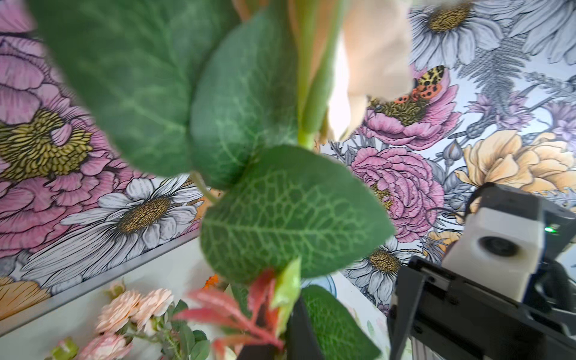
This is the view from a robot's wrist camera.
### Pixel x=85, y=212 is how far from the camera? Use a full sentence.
The depth of pixel x=85, y=212 is 326 millimeters.

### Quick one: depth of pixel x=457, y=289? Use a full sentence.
Seen from the camera, pixel x=457, y=289 lies at a depth of 172 millimeters.

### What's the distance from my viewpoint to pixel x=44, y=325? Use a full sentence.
In camera coordinates, pixel x=44, y=325 has a depth of 332 millimeters.

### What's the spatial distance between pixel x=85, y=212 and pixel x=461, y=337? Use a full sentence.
From pixel x=85, y=212 to pixel x=461, y=337 it is 506 millimeters.

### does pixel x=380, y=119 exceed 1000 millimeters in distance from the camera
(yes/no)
no

